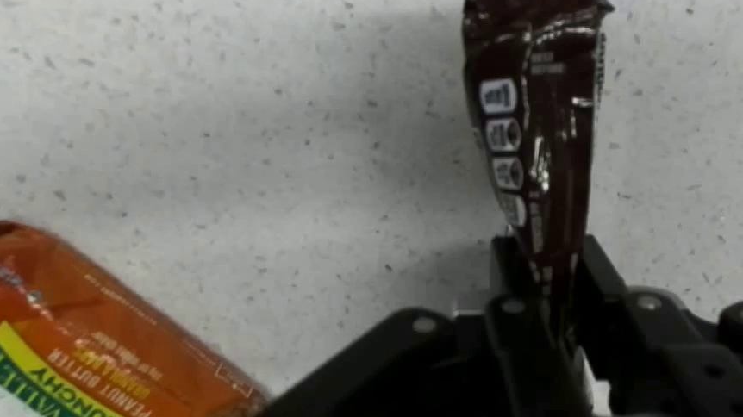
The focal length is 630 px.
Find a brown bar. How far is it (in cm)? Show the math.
Position in the image: (535, 114)
Edges: (474, 127), (592, 141)
Apparent size = √((592 - 474)² + (141 - 127)²) = 119 px
Physical size ≈ 2.6 cm
Distance from the camera = focal length × physical size / apparent size = 630 × 2.6 / 119 = 13.8 cm
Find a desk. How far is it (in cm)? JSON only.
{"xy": [219, 80], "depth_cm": 18.1}
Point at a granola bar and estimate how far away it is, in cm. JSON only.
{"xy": [96, 346], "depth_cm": 18.7}
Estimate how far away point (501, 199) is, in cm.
14.6
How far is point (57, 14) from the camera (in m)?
0.17
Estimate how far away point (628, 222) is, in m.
0.20
